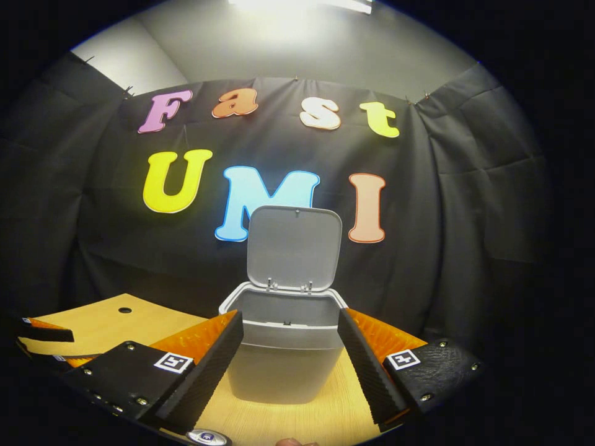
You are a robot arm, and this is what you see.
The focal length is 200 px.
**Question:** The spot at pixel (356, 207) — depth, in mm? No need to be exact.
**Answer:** Around 693 mm.

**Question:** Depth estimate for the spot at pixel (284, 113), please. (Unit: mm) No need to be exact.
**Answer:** Looks like 709 mm.

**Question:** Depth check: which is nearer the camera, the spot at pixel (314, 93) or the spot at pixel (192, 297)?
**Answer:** Should be the spot at pixel (192, 297).

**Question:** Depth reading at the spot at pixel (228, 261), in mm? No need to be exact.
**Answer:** It's about 629 mm away.

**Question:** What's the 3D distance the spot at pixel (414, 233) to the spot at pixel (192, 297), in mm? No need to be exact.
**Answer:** I get 908 mm.

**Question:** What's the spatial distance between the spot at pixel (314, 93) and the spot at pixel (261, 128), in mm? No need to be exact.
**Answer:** They're about 356 mm apart.

